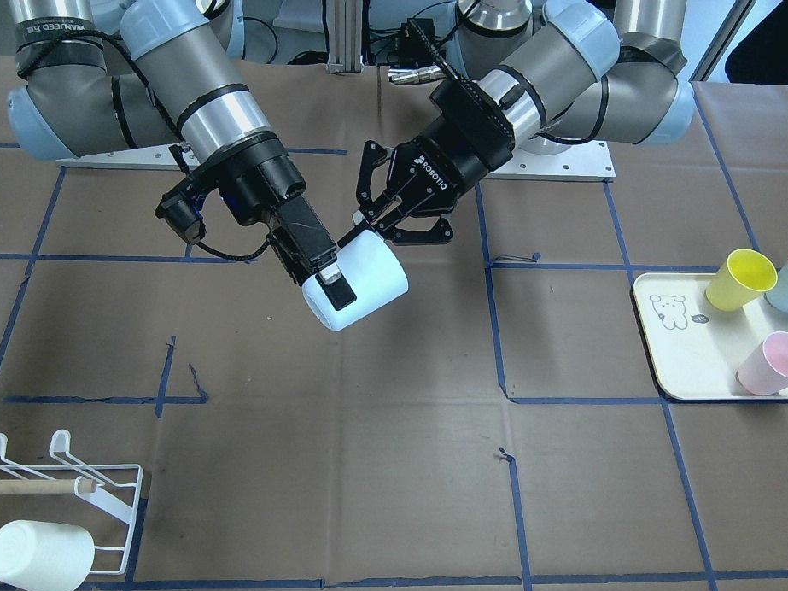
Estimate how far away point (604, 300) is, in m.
0.959
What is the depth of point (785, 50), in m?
2.201
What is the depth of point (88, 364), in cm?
86.5
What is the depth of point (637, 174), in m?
1.100
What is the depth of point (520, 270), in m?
0.982
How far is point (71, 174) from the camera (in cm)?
103.6
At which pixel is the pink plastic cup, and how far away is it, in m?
(783, 361), 0.874 m
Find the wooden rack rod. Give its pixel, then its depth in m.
(73, 484), 0.607 m
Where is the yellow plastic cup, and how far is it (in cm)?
(748, 275), 93.8 cm
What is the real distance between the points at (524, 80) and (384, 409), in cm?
48.0
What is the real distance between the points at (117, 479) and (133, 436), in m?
0.064
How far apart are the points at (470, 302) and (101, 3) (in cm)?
72.0
